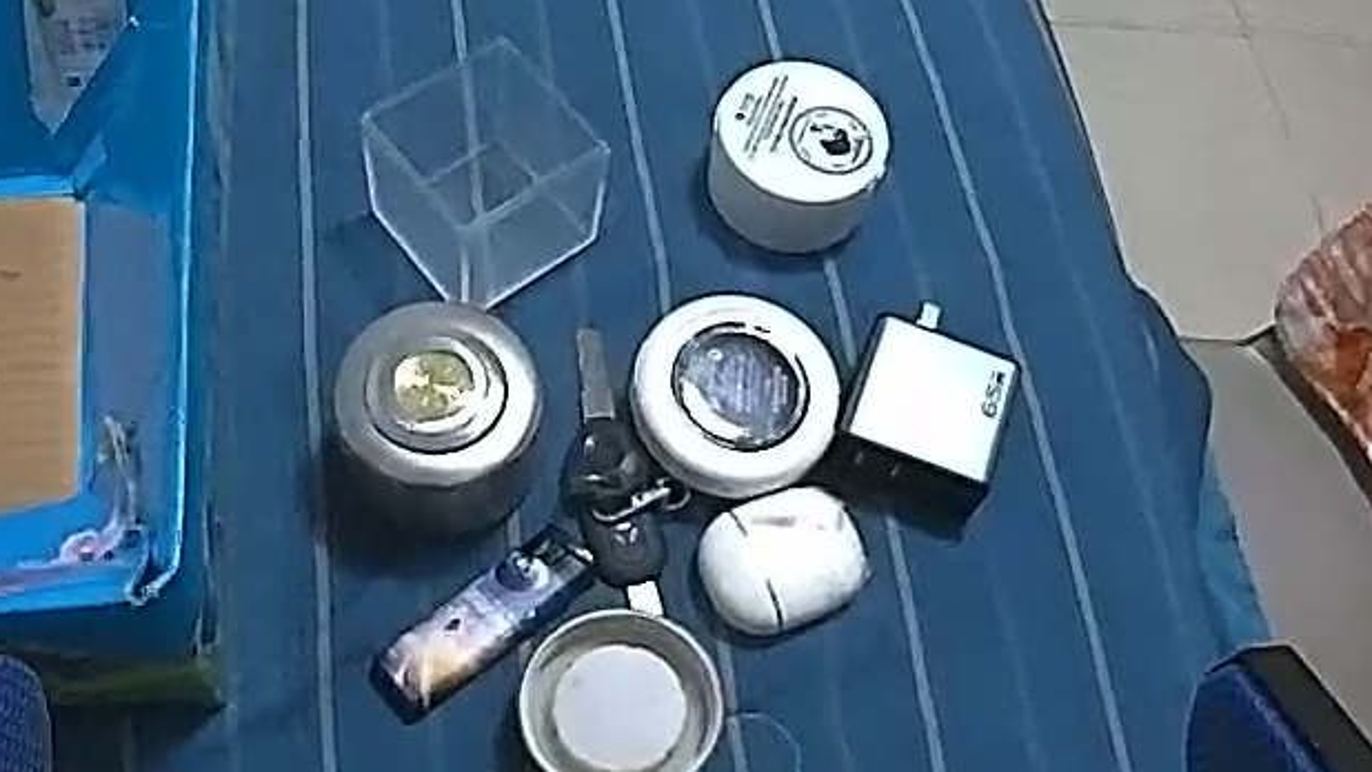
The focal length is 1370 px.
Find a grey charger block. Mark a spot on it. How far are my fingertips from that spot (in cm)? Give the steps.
Where the fingertips would meet: pixel (627, 640), depth ~ 12.9 cm
Grey charger block: pixel (931, 449), depth ~ 46.7 cm
Ahead = object depth - fingertip depth = 46.7 - 12.9 = 33.8 cm
Right of the fingertips ~ 10.9 cm
Down from the fingertips ~ 2.8 cm
Total distance = sqrt(ahead**2 + right**2 + down**2) = sqrt(33.8**2 + 10.9**2 + 2.8**2) = 35.6 cm
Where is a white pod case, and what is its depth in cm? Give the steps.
Location: (780, 560)
Edge pixels: (705, 594), (857, 531)
Size in pixels = sqrt((857 - 705)**2 + (594 - 531)**2) = 165 px
Physical size ~ 5.6 cm
Depth = focal length * physical size / size in pixels = 1370 * 5.6 / 165 = 46.5 cm
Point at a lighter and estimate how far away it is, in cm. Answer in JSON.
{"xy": [480, 633], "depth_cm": 43.9}
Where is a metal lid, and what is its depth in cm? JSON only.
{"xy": [624, 710], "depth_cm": 41.7}
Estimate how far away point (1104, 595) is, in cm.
47.1
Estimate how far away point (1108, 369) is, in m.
0.521
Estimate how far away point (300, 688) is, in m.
0.430
